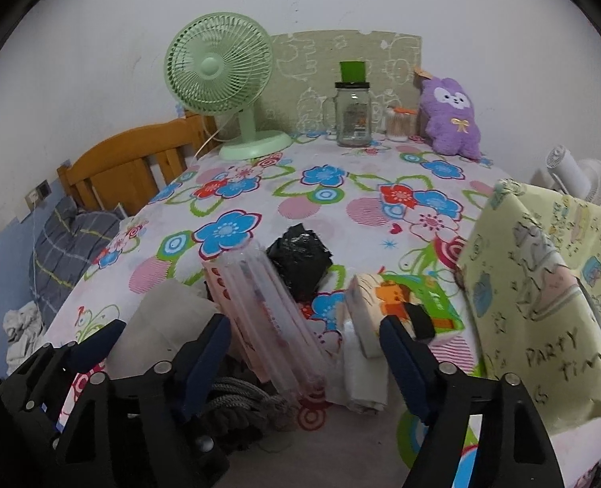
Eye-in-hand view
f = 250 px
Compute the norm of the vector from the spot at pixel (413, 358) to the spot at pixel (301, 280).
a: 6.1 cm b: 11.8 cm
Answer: b
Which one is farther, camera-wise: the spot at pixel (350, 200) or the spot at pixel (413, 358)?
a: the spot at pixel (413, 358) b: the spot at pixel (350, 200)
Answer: b
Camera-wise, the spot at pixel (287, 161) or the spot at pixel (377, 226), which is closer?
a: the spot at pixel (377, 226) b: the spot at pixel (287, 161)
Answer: a
